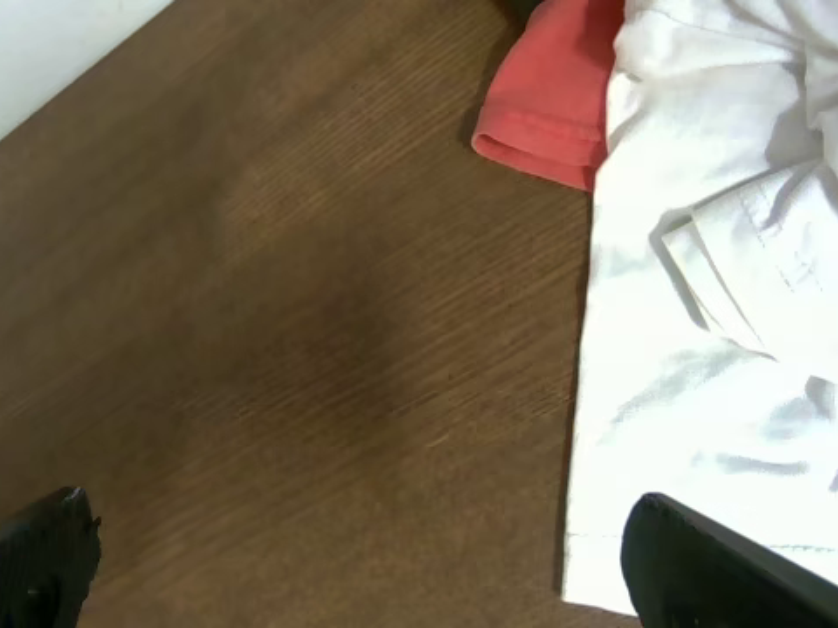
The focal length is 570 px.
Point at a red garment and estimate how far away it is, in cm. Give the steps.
Pixel: (542, 122)
Opposite edges: (502, 64), (604, 96)
Size in pixels = sqrt((604 - 502)^2 + (96 - 64)^2) = 107 px
Actual size ≈ 3.8 cm
Distance from the camera = focal length * actual size / size in pixels = 570 * 3.8 / 107 = 20.2 cm
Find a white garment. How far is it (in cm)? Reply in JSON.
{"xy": [758, 245], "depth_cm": 16.5}
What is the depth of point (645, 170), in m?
0.187
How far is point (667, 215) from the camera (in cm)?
18.5
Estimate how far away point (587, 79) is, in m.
0.199
